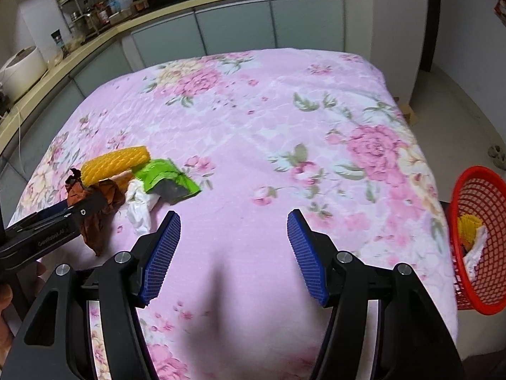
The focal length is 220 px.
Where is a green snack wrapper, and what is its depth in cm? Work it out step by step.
Position in the image: (160, 175)
Edge pixels: (154, 193), (177, 168)
Size in pixels = sqrt((177 - 154)**2 + (193 - 168)**2) = 34 px
Real size ~ 3.3 cm
Depth = focal length * real size / size in pixels = 220 * 3.3 / 34 = 21.4 cm
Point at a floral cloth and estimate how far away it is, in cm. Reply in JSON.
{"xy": [276, 132], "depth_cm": 24.5}
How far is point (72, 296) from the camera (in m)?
0.05
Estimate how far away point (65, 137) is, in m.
0.35
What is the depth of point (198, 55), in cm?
103.6
